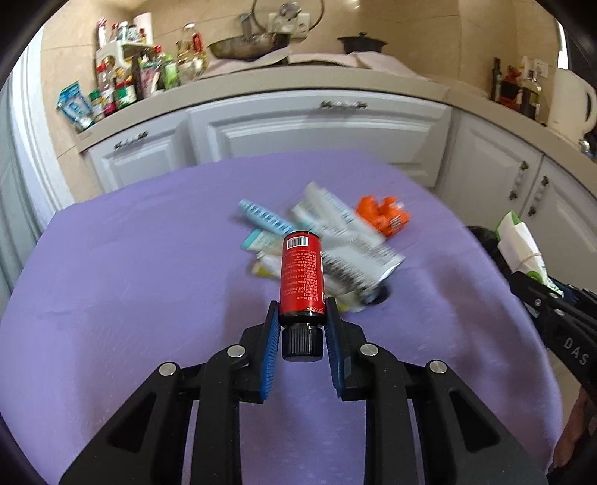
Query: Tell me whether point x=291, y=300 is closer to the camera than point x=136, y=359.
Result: yes
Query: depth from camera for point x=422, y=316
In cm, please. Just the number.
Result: 15.3
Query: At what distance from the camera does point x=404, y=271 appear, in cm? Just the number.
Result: 18.6
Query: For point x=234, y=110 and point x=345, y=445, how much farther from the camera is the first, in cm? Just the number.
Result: 36.6
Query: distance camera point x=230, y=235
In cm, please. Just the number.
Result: 23.1
